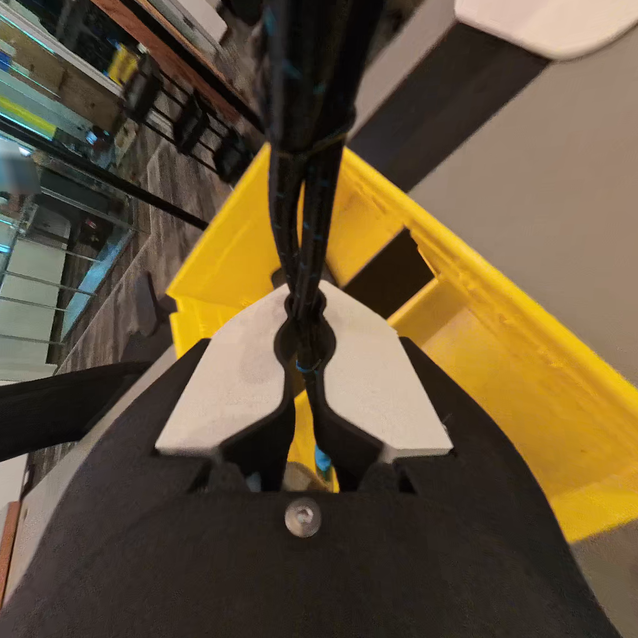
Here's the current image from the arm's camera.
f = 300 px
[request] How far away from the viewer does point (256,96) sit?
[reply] 212 cm
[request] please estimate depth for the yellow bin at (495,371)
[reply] 20 cm
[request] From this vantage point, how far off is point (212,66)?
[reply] 194 cm
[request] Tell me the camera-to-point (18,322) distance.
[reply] 392 cm
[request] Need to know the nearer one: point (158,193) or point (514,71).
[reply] Point (514,71)
